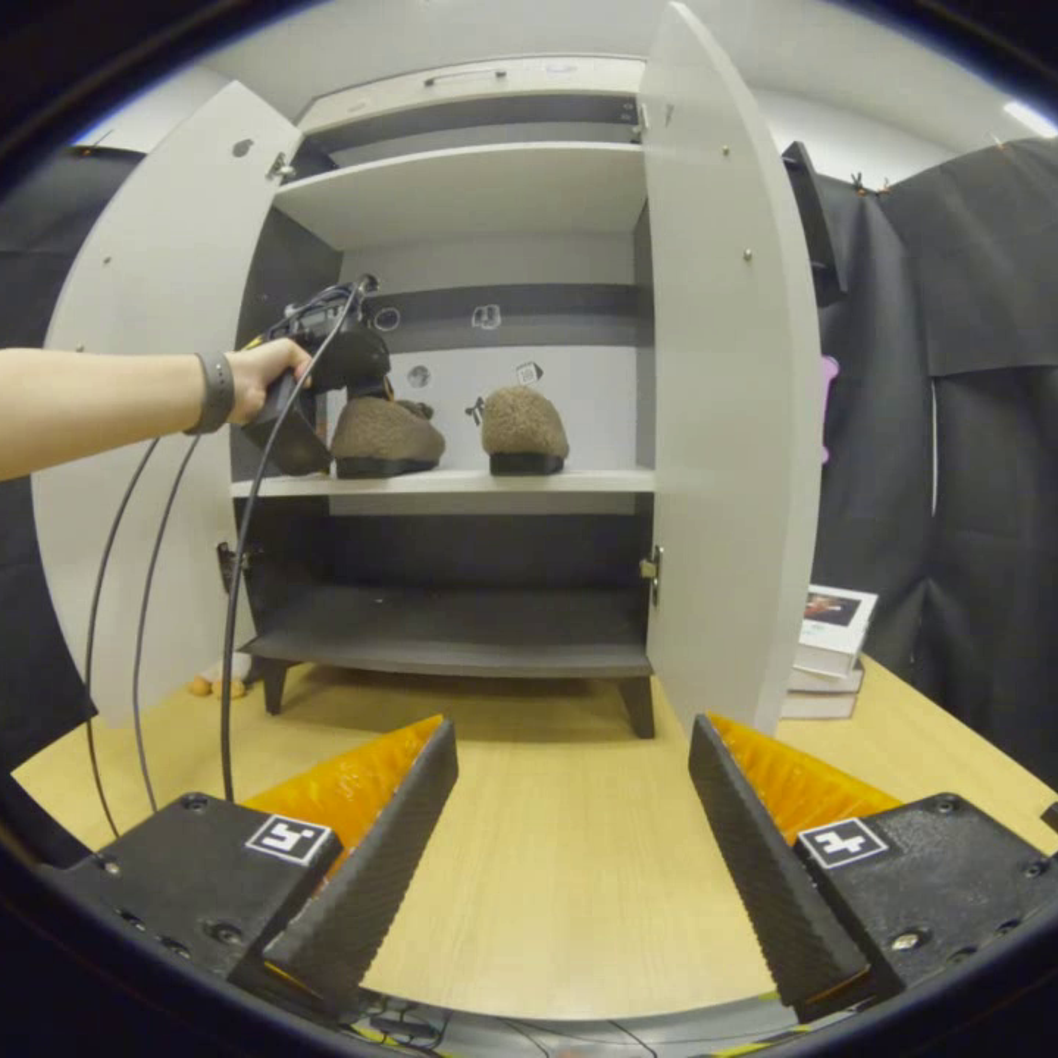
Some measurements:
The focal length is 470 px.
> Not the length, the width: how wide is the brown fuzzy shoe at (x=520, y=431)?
0.072 meters.
